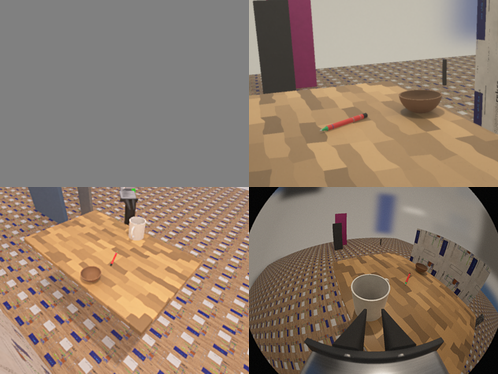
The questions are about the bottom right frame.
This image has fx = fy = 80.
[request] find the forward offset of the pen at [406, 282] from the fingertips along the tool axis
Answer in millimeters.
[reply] 239 mm.
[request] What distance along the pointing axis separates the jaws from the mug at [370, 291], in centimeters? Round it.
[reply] 14 cm.
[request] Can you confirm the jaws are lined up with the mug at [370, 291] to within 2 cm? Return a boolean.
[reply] False
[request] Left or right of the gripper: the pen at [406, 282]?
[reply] Right.
